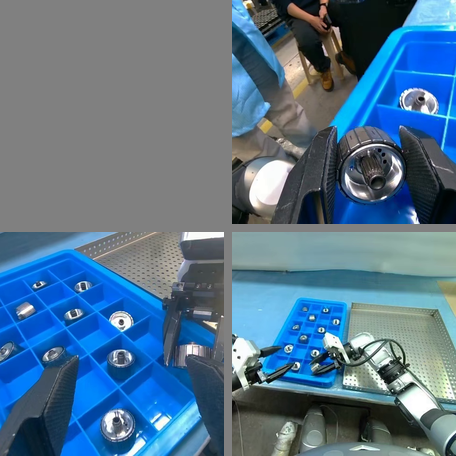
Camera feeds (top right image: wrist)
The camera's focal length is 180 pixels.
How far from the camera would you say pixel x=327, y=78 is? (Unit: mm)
1387

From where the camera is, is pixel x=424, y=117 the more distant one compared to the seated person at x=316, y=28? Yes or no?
No

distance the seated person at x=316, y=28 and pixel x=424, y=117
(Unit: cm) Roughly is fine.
118

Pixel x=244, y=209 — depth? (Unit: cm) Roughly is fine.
29

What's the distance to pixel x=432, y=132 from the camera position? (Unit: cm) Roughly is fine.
15

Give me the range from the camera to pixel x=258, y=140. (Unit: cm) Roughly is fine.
73

